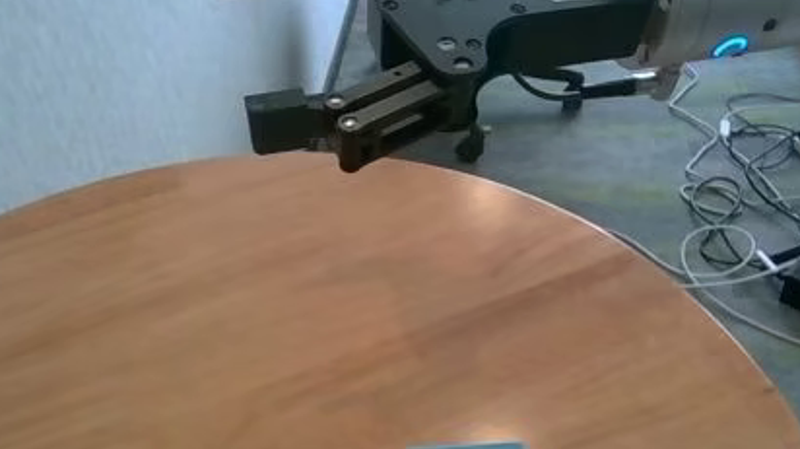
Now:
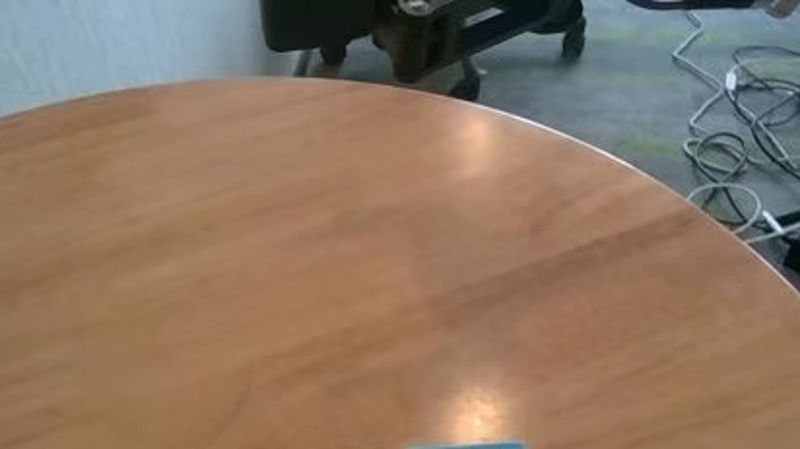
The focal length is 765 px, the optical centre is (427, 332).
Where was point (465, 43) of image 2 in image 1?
[390, 144]
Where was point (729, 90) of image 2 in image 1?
[723, 136]
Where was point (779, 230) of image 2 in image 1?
[773, 267]
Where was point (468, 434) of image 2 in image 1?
[434, 441]
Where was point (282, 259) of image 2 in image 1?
[284, 304]
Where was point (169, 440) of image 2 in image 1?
out of view
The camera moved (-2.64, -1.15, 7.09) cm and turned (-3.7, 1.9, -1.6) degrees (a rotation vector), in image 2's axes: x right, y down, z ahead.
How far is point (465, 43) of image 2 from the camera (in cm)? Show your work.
Match in image 1: (390, 144)
Lens distortion: small
Corrected for the turn = (390, 144) rotated by (3.7, -1.9, 1.6) degrees = (370, 89)
Parallax in x = 370 - 465 = -95 px
Pixels from centre = 370 - 427 = -57 px
Depth = (focal length * move right - pixels from centre * move ahead) / parallax = (765 * (-2.64) - (-57) * 7.09) / (-95) = (-2019.6 - (-404.13)) / (-95) = -1615.47 / (-95) = 17.0 cm
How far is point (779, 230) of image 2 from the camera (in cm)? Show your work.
Match in image 1: (773, 267)
Lens distortion: small
Corrected for the turn = (773, 267) rotated by (3.7, -1.9, 1.6) degrees = (748, 228)
Parallax in x = 748 - 779 = -31 px
Pixels from centre = 748 - 427 = 321 px
Depth = (focal length * move right - pixels from centre * move ahead) / parallax = (765 * (-2.64) - 321 * 7.09) / (-31) = (-2019.6 - 2275.89) / (-31) = -4295.49 / (-31) = 138.6 cm
